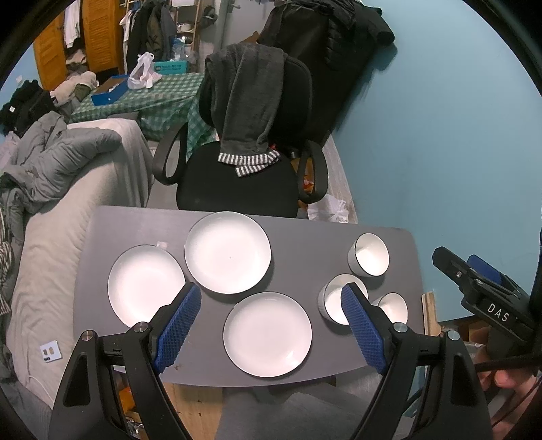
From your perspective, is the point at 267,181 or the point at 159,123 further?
the point at 159,123

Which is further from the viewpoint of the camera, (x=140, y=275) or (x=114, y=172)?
(x=114, y=172)

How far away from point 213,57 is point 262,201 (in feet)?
1.913

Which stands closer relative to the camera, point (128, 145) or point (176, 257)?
point (176, 257)

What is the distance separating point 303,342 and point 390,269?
1.089 feet

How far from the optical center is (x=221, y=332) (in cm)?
36.6

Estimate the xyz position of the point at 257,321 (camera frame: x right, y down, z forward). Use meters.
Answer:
(-0.026, 0.178, 0.375)

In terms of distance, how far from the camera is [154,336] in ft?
0.216

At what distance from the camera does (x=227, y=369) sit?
0.335m

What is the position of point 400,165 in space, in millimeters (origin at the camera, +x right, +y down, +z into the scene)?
(443, -218, 590)

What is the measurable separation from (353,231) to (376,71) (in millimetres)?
728

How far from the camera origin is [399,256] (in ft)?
1.758

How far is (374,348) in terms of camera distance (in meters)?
0.068

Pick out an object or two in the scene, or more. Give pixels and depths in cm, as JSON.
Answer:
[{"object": "grey garment", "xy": [247, 102], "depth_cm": 69.1}, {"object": "black office chair", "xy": [237, 183], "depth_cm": 77.8}, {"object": "grey desk", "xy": [298, 230], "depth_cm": 49.8}]

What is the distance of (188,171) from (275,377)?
0.746 meters

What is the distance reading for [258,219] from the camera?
0.488 meters

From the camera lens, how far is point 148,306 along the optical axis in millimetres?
346

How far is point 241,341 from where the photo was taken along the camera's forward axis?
1.155 feet
